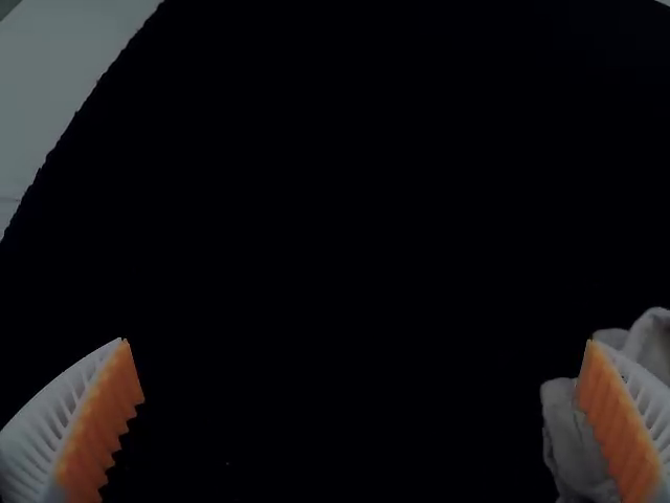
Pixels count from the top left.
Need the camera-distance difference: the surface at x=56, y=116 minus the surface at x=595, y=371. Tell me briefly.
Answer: Just about 212 mm.
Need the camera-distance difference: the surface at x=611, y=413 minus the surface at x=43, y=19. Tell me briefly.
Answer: Just about -311 mm.
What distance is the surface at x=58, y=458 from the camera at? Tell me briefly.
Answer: 86 mm, roughly.
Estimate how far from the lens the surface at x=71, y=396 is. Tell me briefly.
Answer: It's 100 mm away.
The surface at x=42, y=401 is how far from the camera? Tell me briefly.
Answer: I'd estimate 94 mm.
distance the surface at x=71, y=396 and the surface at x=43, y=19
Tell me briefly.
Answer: approx 484 mm
